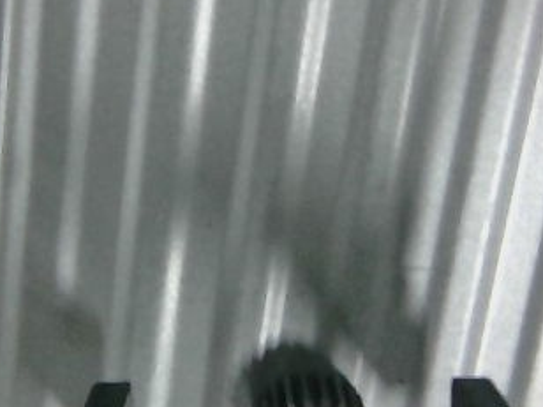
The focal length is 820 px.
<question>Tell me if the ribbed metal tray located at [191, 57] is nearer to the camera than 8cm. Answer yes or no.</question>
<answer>no</answer>
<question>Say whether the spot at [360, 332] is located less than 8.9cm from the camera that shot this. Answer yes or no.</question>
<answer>no</answer>
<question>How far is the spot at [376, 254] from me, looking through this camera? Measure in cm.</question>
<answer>16.1cm</answer>
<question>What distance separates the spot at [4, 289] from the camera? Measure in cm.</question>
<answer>15.6cm</answer>
